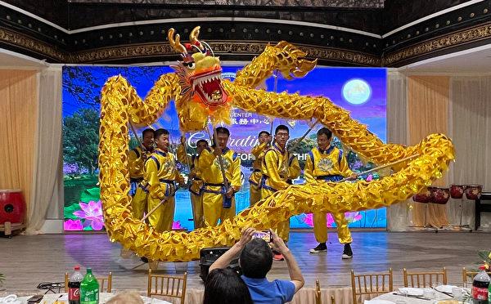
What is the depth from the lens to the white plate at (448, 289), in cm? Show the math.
Edge pixels: (435, 286), (459, 288)
Physical size parallel to the image plane ≈ 15.8 cm
Size in pixels = √((459 − 435)² + (288 − 286)²) = 24 px
Focal length ≈ 500 px
Depth = focal length × physical size ÷ size in pixels = 500 × 15.8 ÷ 24 = 329.2 cm
